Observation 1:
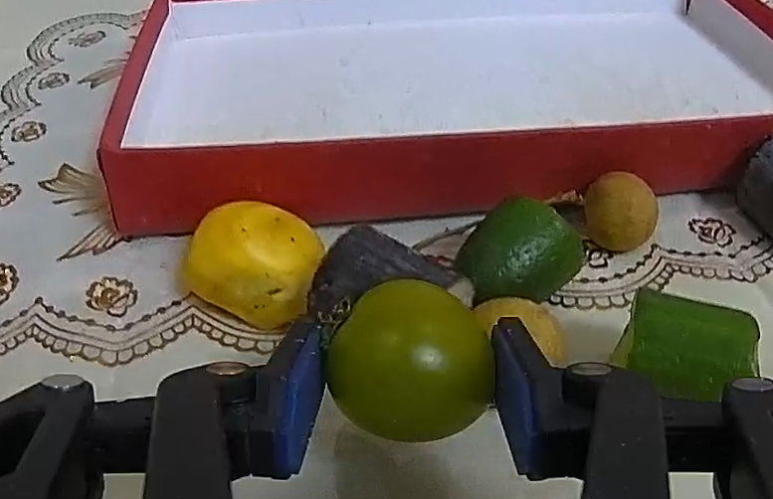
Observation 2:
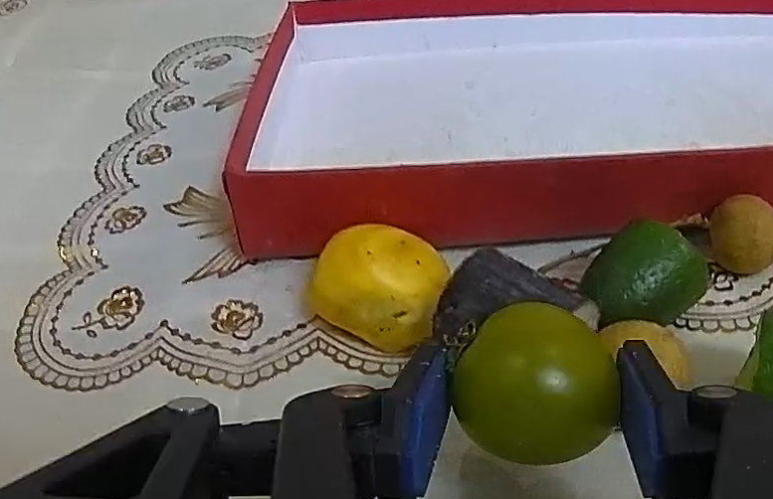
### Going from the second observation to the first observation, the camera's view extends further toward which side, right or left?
Right

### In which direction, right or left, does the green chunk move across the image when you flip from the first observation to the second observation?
Right

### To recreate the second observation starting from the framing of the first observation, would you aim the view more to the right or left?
Left

